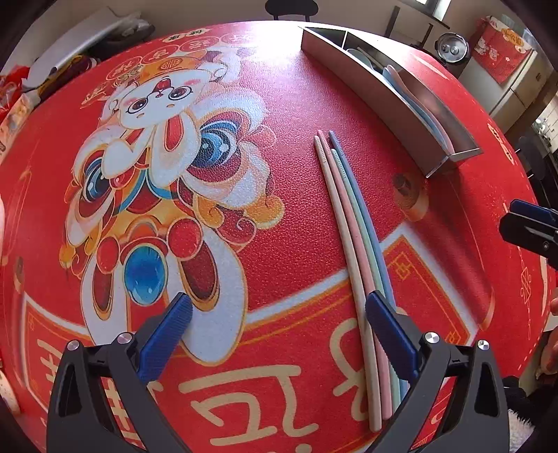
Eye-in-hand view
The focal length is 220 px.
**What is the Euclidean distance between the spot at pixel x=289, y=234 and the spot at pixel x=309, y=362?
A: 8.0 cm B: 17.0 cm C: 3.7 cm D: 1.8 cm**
A

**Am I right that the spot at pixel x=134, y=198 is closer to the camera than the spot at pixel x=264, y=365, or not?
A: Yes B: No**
B

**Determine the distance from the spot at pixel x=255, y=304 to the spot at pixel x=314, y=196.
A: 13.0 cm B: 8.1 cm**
B

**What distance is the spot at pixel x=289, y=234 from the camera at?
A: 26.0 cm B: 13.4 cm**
B

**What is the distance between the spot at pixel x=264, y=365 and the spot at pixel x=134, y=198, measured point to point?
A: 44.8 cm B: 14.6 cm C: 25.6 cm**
B

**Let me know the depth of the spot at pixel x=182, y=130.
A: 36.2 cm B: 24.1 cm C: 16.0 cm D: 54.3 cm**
C

